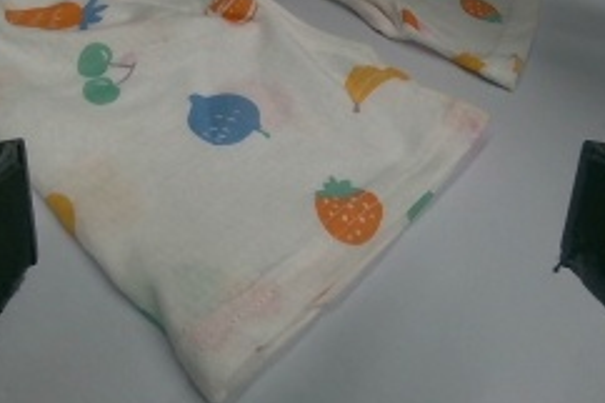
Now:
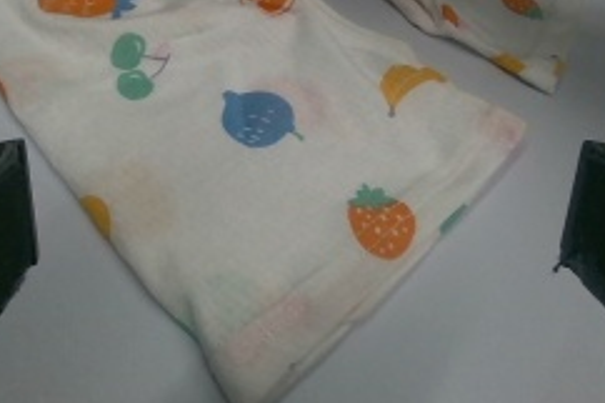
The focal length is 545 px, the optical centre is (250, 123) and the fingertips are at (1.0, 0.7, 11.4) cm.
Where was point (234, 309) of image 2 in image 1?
[200, 297]
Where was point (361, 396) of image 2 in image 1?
[332, 379]
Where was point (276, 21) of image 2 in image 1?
[240, 29]
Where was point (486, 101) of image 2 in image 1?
[448, 96]
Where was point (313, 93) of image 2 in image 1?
[278, 94]
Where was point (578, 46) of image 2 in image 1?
[538, 43]
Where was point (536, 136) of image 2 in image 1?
[499, 126]
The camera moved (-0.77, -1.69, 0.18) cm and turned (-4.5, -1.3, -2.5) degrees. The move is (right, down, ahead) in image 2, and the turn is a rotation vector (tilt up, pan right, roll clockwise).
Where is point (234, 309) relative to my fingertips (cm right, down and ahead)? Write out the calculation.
Match in image 1: (200, 297)
Lens distortion: small
Corrected for the turn = (200, 297) rotated by (4.5, 1.3, 2.5) degrees = (207, 249)
Disparity in y = 249 - 309 = -60 px
Pixels from centre = 249 - 123 = 126 px
Depth = (focal length * move down - pixels from centre * move ahead) / disparity = (545 * (-1.69) - 126 * 0.18) / (-60) = (-921.05 - 22.68) / (-60) = -943.73 / (-60) = 15.7 cm
Right of the camera = (x - centre x) * depth / focal length = (234 - 250) * 15.7 / 545 = -0.5 cm
Down from the camera = (y - centre y) * depth / focal length = (309 - 123) * 15.7 / 545 = 5.4 cm
From the fingertips = (right, down, depth) - fingertips = (-0.5, 5.4, 15.7) - (1.0, 0.7, 11.4) = (-1.5, 4.7, 4.3) cm
Between the fingers? no
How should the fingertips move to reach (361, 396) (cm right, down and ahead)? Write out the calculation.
Match in image 1: (332, 379)
Lens distortion: small
Corrected for the turn = (332, 379) rotated by (4.5, 1.3, 2.5) degrees = (332, 333)
Disparity in y = 333 - 396 = -63 px
Pixels from centre = 333 - 123 = 210 px
Depth = (focal length * move down - pixels from centre * move ahead) / disparity = (545 * (-1.69) - 210 * 0.18) / (-63) = (-921.05 - 37.8) / (-63) = -958.85 / (-63) = 15.2 cm
Right of the camera = (x - centre x) * depth / focal length = (361 - 250) * 15.2 / 545 = 3.1 cm
Down from the camera = (y - centre y) * depth / focal length = (396 - 123) * 15.2 / 545 = 7.6 cm
From the fingertips = (right, down, depth) - fingertips = (3.1, 7.6, 15.2) - (1.0, 0.7, 11.4) = (2.1, 6.9, 3.8) cm
Between the fingers? no
